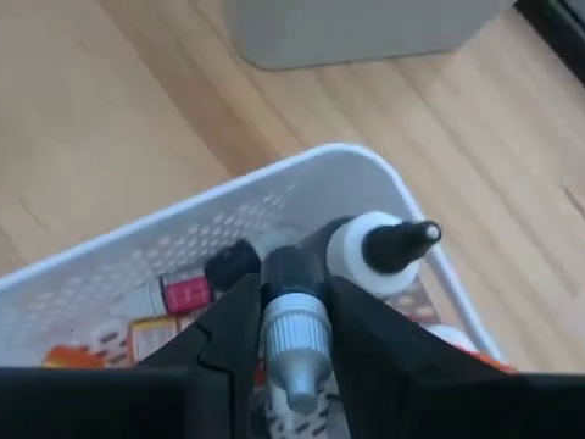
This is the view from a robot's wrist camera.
Where in the image can you see the red-banded tube? column 187, row 293
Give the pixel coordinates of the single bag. no single bag in view
Camera distance of the dark nozzle @ column 382, row 250? 12.4 cm
camera to the point at column 282, row 66 distance pls 25.3 cm
how far away is the point at column 368, row 272 from the camera in this shot 12.9 cm
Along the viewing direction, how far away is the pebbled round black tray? not in the image
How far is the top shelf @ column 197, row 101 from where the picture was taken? not in the image
